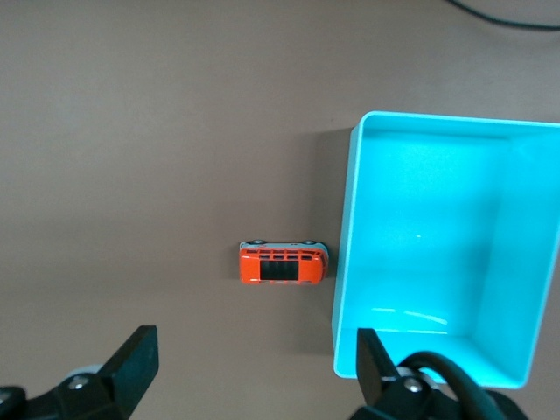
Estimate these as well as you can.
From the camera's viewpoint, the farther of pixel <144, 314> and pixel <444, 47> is pixel <144, 314>.
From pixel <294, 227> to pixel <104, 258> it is 28.0 cm.
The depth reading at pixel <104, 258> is 49.1 cm.
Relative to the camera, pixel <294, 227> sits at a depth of 48.1 cm.
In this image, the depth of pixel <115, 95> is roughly 44.6 cm.
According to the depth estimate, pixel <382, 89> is 44.3 cm from the camera.
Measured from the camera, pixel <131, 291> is 50.1 cm away.
